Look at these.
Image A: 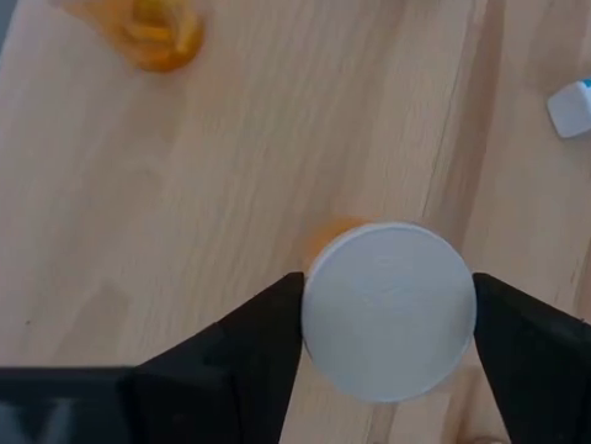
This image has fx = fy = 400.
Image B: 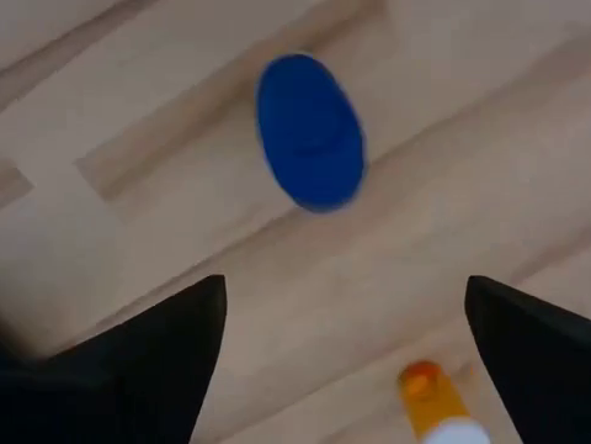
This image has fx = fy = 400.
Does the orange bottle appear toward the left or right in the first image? Left.
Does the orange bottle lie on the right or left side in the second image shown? Right.
